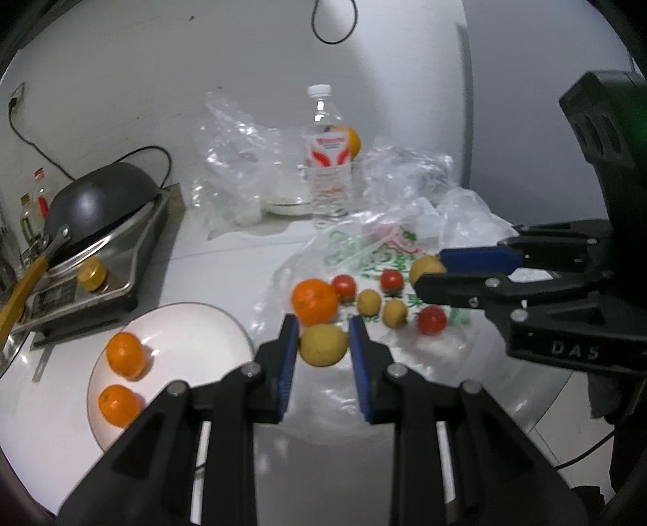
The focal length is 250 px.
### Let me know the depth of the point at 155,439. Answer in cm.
approximately 4.4 cm

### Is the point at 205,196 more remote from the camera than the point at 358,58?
no

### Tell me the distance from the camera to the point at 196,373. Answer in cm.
approximately 18.3 cm

